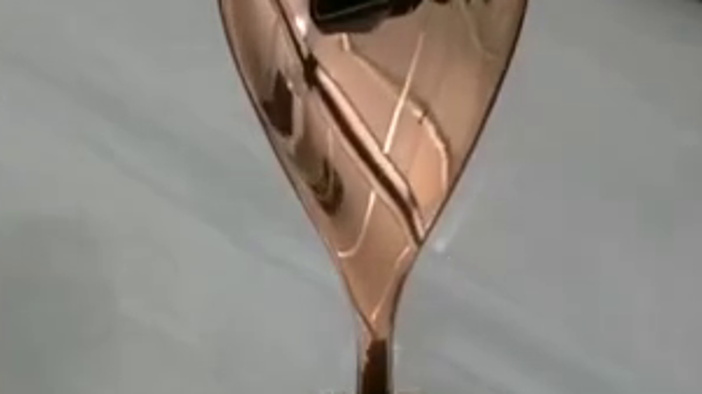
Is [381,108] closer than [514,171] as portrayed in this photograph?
Yes

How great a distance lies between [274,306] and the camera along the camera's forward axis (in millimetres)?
283

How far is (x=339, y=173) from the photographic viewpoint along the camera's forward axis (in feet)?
0.36

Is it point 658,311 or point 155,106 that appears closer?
point 658,311

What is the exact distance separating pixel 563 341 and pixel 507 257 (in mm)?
36

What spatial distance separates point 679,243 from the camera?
0.28 metres

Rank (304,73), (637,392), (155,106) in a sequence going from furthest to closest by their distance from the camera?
(155,106), (637,392), (304,73)

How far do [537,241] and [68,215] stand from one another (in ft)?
0.60

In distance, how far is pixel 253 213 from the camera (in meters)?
0.29

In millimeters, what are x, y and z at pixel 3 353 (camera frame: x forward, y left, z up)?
(288, 140, -62)

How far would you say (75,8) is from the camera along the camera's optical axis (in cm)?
32.5

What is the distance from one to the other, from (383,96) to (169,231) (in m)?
0.20

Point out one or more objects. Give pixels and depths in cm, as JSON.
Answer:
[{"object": "copper spoon", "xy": [371, 38], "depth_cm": 10.7}]

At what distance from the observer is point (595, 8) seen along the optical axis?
30.1 centimetres

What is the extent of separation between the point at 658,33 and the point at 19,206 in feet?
0.85

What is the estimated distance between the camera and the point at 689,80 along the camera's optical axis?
291mm

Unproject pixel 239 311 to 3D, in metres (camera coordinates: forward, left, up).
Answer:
(0.284, 0.043, -0.044)

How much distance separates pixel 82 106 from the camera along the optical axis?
313 millimetres
